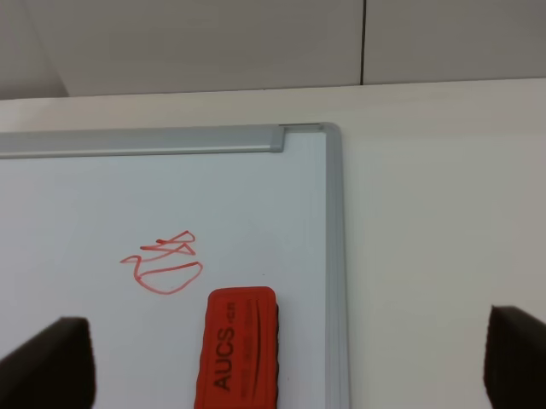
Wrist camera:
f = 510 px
jaw alignment to the eraser (inches) ... left: 1.2 / down: 6.8
fingers to the eraser forward along the gripper's axis (inches) ... 8.6
